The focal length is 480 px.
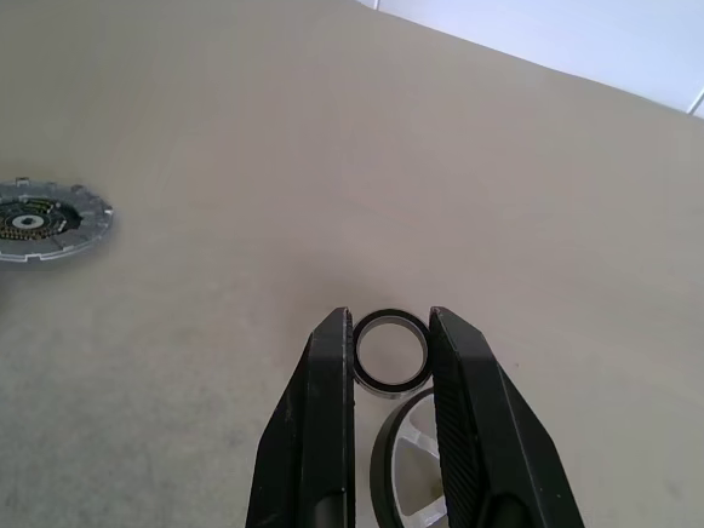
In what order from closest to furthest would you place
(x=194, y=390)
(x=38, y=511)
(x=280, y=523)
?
1. (x=280, y=523)
2. (x=38, y=511)
3. (x=194, y=390)

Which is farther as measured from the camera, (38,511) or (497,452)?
(38,511)

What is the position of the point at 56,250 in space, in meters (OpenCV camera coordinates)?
(-0.167, -0.008, 0.265)

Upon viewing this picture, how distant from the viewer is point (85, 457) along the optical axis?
0.679ft

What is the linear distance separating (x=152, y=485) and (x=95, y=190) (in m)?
0.213

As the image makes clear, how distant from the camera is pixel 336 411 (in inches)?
2.77

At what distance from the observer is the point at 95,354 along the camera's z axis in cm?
24.4

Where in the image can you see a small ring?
[388, 350]

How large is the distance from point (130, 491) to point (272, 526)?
17.5 centimetres

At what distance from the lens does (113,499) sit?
197mm

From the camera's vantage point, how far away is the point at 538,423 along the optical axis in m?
0.072

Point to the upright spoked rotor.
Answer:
[407, 477]

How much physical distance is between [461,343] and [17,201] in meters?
0.310

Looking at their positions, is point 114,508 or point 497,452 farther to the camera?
point 114,508

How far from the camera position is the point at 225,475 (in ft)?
0.693

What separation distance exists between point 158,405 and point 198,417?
0.021 metres

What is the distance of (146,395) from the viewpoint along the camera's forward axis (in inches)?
9.14

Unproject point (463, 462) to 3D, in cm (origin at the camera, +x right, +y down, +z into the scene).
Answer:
(1.7, 3.0, 7.3)

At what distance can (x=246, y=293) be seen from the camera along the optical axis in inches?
11.36
